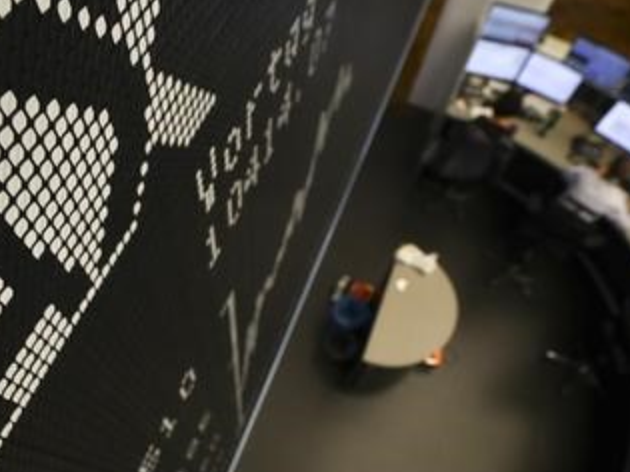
Estimate how far from the lens the desk surface seen at (411, 317) is. In m, please. Round it. Leave out the unit.
4.7
In this image, is the spot at (597, 451) over 11 meters away from the camera?
no
Checking: how far is the spot at (415, 465) from the desk surface seen at (411, 317)? In m, please. Round it. Leave out the unit.
0.8
Which one is deeper in the image, the spot at (363, 249) or the spot at (415, 465)?
spot at (363, 249)
I want to know how far the spot at (555, 433) is from the camera. In m, please. Round it. Leave out the unit.
4.9
